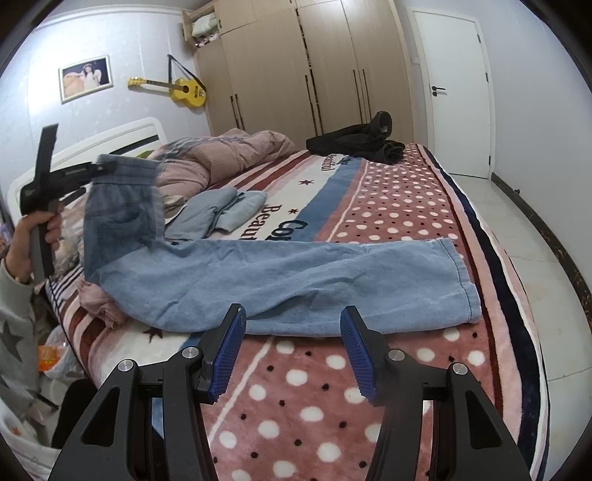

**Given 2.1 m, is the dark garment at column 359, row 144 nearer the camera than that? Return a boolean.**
true

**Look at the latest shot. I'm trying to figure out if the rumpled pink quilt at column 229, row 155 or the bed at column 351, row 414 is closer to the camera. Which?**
bed

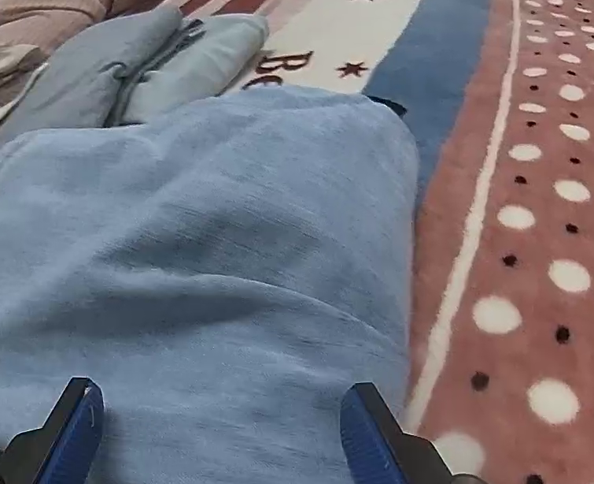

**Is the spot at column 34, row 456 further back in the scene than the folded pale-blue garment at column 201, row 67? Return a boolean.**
false

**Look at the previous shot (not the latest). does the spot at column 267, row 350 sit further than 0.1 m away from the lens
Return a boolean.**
true

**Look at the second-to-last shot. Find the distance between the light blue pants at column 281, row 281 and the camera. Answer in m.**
0.276

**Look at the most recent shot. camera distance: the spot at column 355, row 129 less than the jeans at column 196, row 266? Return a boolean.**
false

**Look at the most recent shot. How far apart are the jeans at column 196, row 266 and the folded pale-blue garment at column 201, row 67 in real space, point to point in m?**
0.281

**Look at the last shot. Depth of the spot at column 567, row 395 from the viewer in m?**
0.147

